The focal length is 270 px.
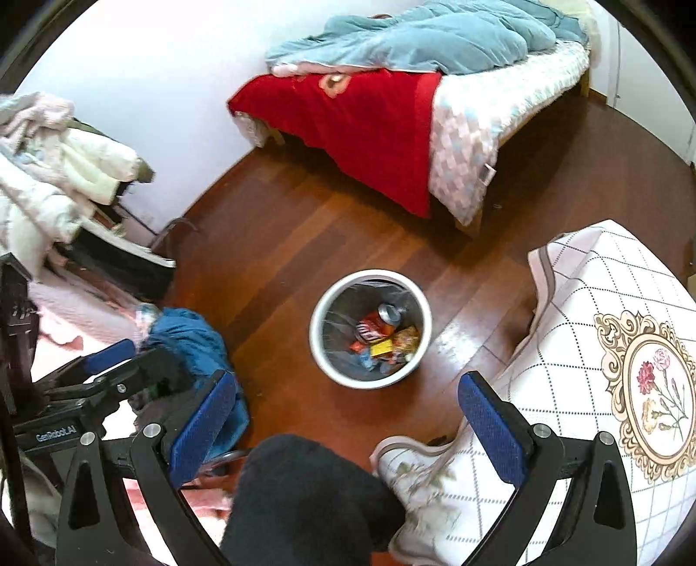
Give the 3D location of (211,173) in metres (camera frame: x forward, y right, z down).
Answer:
(1.452, -0.871, -0.789)

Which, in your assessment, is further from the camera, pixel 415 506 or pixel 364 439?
pixel 364 439

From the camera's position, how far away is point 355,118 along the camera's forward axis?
69.3cm

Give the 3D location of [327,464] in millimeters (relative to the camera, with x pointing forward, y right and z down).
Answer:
(292, -24, 214)

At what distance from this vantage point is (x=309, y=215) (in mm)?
1106

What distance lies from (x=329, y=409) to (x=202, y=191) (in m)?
1.541

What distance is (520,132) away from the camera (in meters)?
0.957

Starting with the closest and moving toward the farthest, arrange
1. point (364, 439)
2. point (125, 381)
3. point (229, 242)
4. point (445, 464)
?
1. point (125, 381)
2. point (445, 464)
3. point (364, 439)
4. point (229, 242)

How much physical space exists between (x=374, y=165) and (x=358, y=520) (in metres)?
0.903

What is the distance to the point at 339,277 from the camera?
0.919 m

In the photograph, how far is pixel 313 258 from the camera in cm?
99.0

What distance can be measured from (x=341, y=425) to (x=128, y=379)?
2.256 ft

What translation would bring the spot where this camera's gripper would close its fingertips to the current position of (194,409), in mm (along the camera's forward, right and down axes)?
(-50, -56, 4)

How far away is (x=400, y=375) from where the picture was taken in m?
0.456

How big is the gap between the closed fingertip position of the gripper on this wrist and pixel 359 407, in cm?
64.1

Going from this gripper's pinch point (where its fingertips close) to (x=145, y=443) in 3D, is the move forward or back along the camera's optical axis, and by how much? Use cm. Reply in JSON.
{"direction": "back", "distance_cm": 7.3}

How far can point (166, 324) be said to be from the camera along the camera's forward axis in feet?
2.499

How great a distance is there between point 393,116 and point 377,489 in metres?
0.794

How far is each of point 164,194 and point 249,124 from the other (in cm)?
68.2

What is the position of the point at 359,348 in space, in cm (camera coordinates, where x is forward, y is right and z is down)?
(68.6, 3.5, 13.4)

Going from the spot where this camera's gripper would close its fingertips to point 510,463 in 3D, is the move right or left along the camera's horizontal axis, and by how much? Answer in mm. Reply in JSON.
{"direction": "right", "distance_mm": 52}

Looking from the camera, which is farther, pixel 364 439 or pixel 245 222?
pixel 245 222

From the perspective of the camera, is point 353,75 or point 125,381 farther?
point 353,75

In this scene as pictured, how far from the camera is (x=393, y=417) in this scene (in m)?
0.666

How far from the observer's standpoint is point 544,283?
1.390 ft

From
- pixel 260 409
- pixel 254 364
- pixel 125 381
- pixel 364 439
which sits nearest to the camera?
pixel 125 381

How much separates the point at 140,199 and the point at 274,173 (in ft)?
2.834
